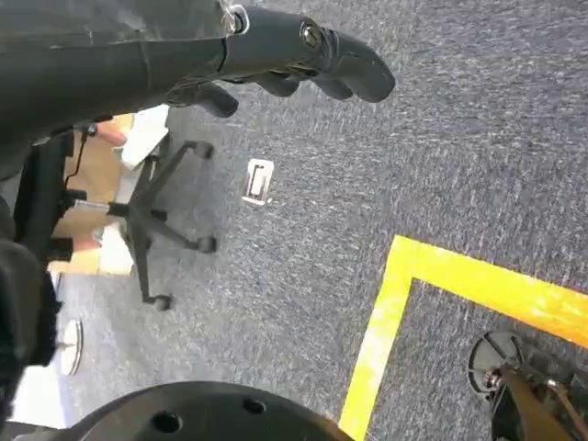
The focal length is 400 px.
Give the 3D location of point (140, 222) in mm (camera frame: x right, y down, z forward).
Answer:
(-557, 9, 1419)

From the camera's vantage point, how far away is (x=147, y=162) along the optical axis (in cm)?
172.7

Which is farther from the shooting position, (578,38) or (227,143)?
(227,143)

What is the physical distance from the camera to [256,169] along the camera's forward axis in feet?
3.696

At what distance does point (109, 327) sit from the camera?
1745 millimetres

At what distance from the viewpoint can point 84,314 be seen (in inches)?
81.93

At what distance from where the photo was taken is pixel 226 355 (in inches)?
41.70

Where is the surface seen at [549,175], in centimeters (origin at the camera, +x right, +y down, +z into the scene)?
(33.4, -5.9, 51.2)

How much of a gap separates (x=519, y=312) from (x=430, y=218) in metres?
0.201

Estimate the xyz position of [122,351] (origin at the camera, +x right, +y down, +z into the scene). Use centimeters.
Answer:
(-70.2, 53.7, 159.6)

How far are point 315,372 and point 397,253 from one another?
0.993 ft

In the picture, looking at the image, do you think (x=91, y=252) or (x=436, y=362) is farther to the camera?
(x=91, y=252)

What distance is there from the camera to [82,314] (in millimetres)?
2100

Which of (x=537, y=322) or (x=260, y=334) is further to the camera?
(x=260, y=334)

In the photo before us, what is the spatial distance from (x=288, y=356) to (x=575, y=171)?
638 mm

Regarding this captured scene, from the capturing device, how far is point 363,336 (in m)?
0.710

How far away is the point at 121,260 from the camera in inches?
68.90

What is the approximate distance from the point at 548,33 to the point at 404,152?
0.271 metres

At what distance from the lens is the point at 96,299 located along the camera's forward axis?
76.51 inches

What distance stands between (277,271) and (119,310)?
3.481ft

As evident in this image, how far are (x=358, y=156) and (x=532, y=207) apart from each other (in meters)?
0.371

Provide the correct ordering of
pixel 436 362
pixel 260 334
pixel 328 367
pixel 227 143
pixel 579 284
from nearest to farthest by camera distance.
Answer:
pixel 579 284, pixel 436 362, pixel 328 367, pixel 260 334, pixel 227 143

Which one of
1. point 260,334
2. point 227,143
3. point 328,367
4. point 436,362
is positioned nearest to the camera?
point 436,362
